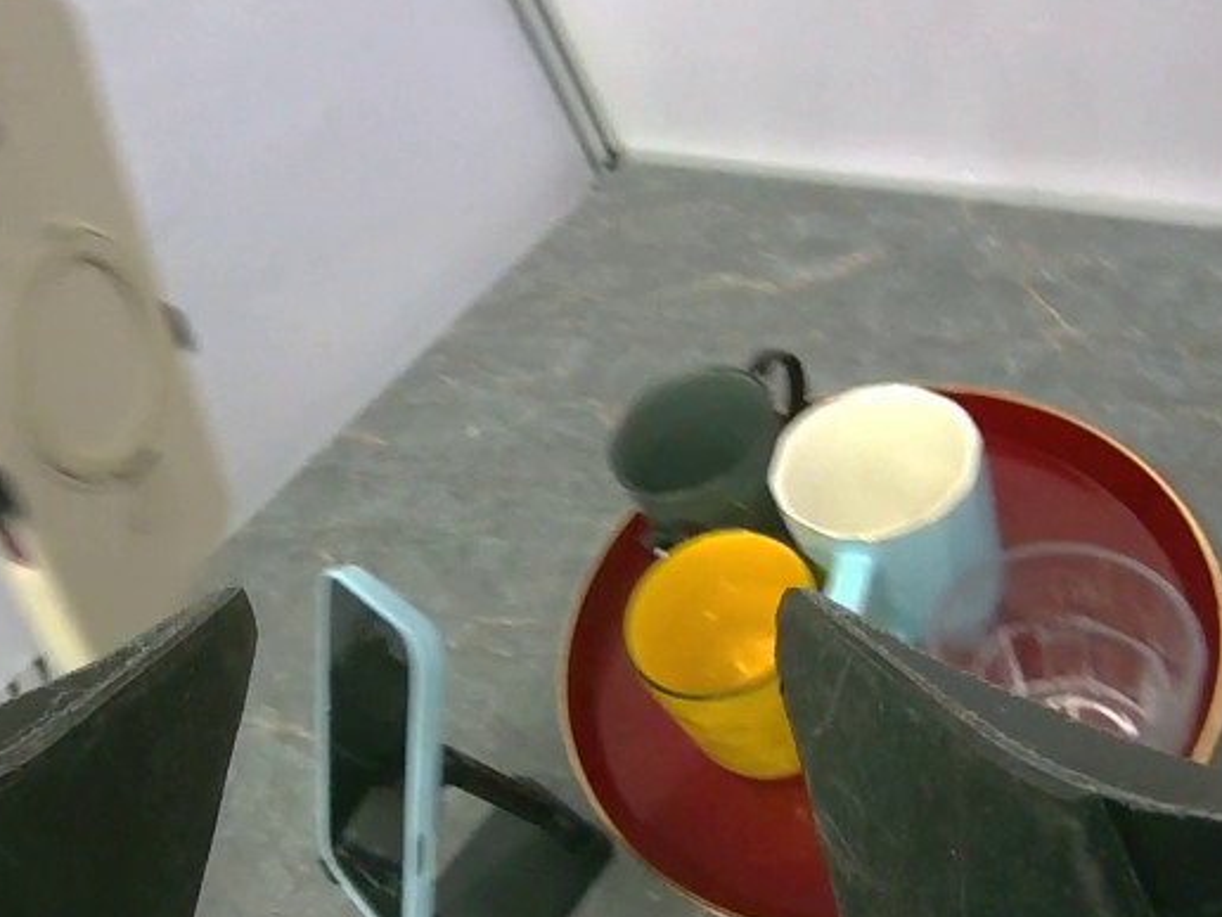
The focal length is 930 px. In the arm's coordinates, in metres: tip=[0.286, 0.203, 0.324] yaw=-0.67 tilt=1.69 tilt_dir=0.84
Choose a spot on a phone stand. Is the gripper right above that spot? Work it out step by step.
Phone stand: at (507, 894)
Spot straight below the gripper: below the image
Gap right in the image ~ -0.155 m
Gap up in the image ~ 0.107 m
Image right, in the arm's axes = (cos(yaw), sin(yaw)) = (cos(-0.67), sin(-0.67)) = (0.784, -0.621)
Image up, in the arm's axes = (-sin(yaw), cos(yaw)) = (0.621, 0.784)
Move = gap right * image right + gap up * image up = -0.155 * (0.784, -0.621) + 0.107 * (0.621, 0.784) = (-0.055, 0.180) m
Goal = tip + move = (0.286, 0.203) + (-0.055, 0.180) = (0.231, 0.383) m
Length of the move = sqrt((-0.055)**2 + 0.180**2) = 0.188 m
Lined up (within 0.02 m)? 0.188 >= 0.02, so no
